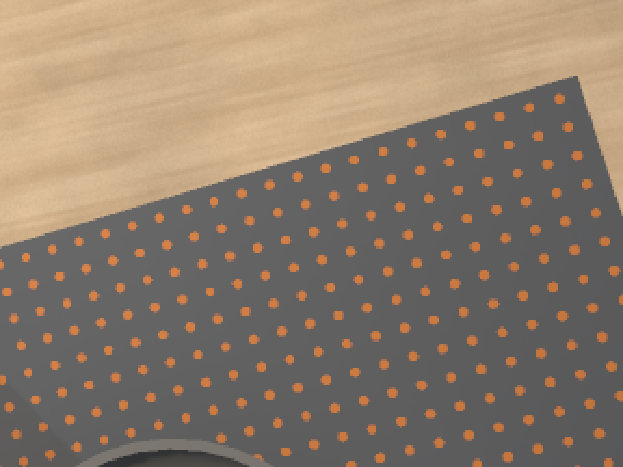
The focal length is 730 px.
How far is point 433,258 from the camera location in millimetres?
243

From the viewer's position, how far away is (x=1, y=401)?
0.22 m

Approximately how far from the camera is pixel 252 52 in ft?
0.81

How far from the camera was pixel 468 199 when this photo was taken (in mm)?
246

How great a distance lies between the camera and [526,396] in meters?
0.24

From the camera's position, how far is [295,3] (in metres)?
0.25

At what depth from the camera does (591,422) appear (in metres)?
0.24
